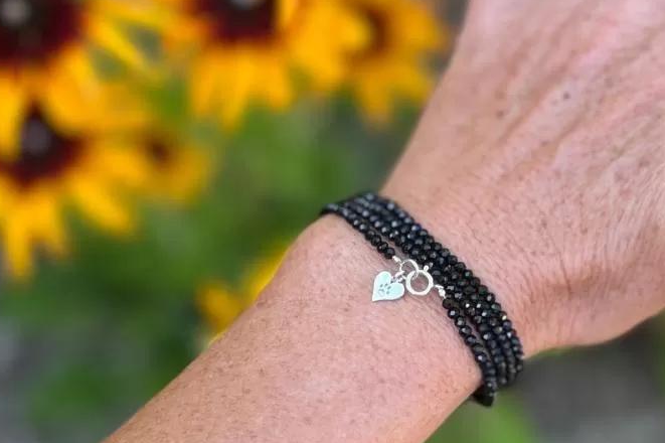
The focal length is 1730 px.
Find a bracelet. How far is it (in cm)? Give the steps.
Location: (439, 280)
Edges: (352, 197), (516, 377)
Apparent size = sqrt((516 - 352)**2 + (377 - 197)**2) = 244 px
True size ~ 5.8 cm
Depth = focal length * true size / apparent size = 1730 * 5.8 / 244 = 41.1 cm
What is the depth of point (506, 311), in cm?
41.3
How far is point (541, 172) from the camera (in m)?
0.43
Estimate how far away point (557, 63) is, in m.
0.45
